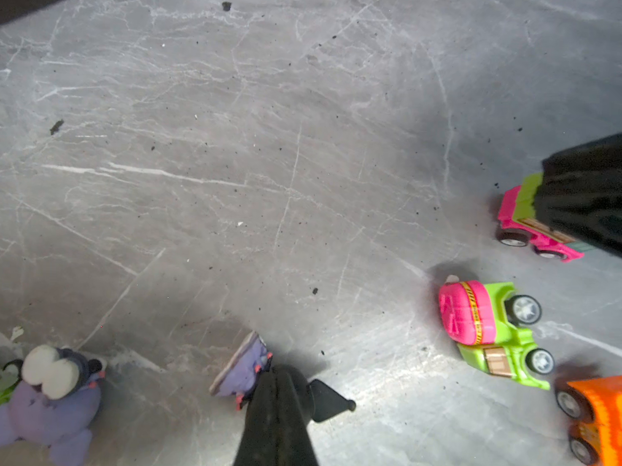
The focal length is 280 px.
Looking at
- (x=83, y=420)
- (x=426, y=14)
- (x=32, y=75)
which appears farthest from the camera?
(x=426, y=14)

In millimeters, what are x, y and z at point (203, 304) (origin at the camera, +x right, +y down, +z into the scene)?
(-62, 38, 156)

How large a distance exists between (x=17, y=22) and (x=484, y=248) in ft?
1.07

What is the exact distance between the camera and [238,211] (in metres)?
0.17

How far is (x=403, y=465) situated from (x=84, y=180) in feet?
0.77

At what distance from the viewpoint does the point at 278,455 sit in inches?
2.48

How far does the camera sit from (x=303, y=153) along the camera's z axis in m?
0.18

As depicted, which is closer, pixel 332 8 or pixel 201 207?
pixel 201 207

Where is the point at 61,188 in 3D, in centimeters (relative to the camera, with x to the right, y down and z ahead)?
(-15.0, -2.5, 15.2)

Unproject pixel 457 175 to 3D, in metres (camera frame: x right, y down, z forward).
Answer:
(0.089, -0.033, 0.188)

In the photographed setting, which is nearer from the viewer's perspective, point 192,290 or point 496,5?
point 192,290

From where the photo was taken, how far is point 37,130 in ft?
0.51

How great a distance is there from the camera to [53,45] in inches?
6.39

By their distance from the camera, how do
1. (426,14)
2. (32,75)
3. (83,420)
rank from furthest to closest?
(426,14)
(32,75)
(83,420)

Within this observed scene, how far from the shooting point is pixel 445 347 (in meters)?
0.17

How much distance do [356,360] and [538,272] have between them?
119 millimetres

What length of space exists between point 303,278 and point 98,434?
0.14 m

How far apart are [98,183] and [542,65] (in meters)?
0.29

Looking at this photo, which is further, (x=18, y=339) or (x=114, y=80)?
(x=114, y=80)

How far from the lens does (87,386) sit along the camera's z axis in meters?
0.12

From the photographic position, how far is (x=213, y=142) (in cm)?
16.9

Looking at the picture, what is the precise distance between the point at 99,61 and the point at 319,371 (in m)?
0.23

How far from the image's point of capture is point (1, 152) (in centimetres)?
14.9
